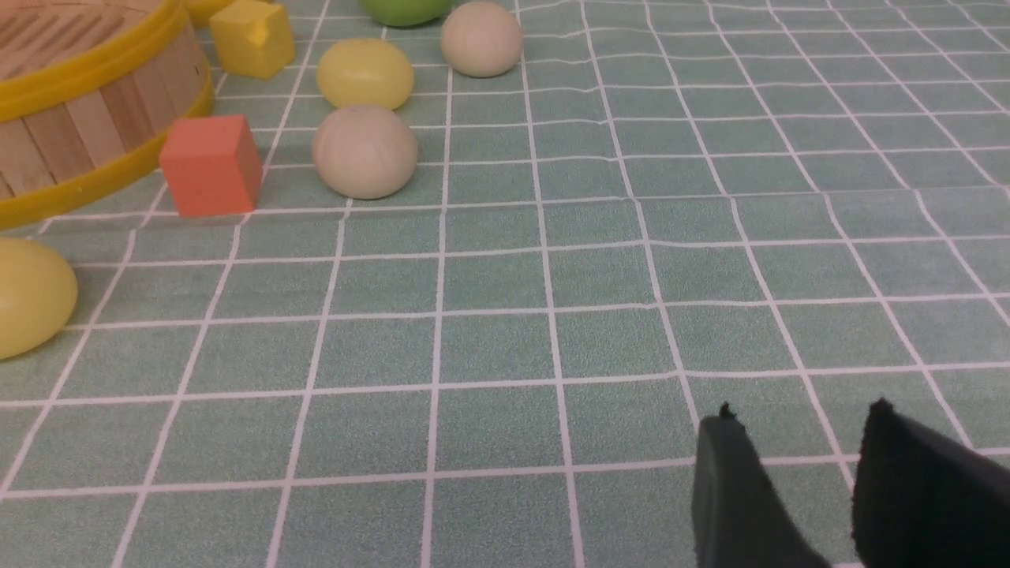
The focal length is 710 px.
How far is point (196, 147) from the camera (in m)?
0.343
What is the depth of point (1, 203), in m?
0.346
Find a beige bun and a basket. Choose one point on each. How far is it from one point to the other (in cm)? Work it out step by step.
Beige bun: at (363, 143), depth ≈ 34.6 cm
Basket: at (103, 60), depth ≈ 34.6 cm
Gap in the image plane ≈ 13.1 cm
Depth gap = 34.6 - 34.6 = 0.0 cm
Distance = √(gap in the image plane² + depth gap²) = √(13.1² + 0.0²) = 13.1 cm
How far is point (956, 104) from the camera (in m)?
0.430
